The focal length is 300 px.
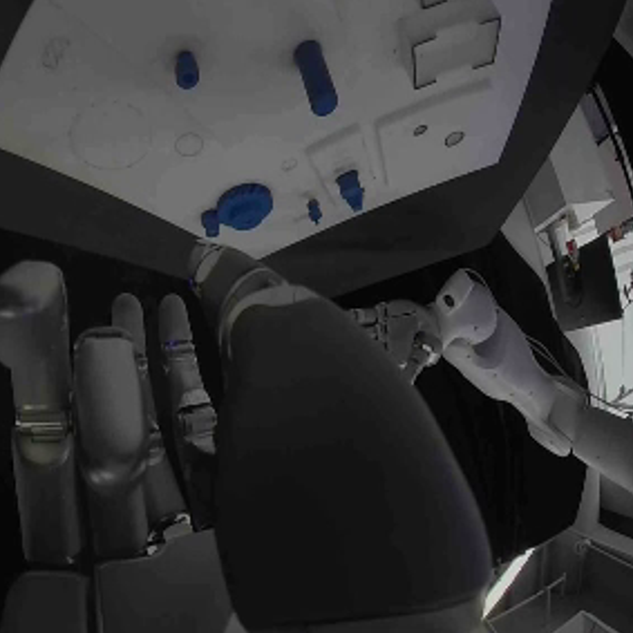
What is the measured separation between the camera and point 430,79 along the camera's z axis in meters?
0.193

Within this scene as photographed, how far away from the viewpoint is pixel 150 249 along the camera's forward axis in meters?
0.334

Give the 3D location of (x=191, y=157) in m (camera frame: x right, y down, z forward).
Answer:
(-0.099, -0.108, 0.223)

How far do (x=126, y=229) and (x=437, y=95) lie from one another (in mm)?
324

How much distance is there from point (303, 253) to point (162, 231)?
244mm

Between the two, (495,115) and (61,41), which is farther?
(495,115)

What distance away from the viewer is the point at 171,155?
0.212m

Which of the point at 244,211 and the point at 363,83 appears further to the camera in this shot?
the point at 244,211

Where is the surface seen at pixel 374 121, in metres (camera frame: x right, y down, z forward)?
(0.056, -0.138, 0.252)

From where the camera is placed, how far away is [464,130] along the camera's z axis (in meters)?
0.280

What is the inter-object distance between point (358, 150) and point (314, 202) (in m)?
0.069

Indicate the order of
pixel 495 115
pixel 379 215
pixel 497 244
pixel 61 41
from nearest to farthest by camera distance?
1. pixel 61 41
2. pixel 495 115
3. pixel 379 215
4. pixel 497 244

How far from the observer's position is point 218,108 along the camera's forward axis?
18.1cm

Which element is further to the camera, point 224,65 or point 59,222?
point 59,222

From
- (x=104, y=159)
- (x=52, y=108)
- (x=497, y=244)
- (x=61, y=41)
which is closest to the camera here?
(x=61, y=41)

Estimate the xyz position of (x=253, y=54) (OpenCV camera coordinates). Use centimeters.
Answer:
(-3.0, -12.3, 15.0)

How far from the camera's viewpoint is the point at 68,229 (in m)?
0.233

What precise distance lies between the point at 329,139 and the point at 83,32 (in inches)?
7.98

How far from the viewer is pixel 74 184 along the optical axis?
0.622ft

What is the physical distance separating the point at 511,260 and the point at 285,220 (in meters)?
1.562

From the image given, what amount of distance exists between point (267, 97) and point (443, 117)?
6.69 inches

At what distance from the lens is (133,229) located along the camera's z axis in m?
0.283

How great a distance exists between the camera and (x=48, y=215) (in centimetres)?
20.3
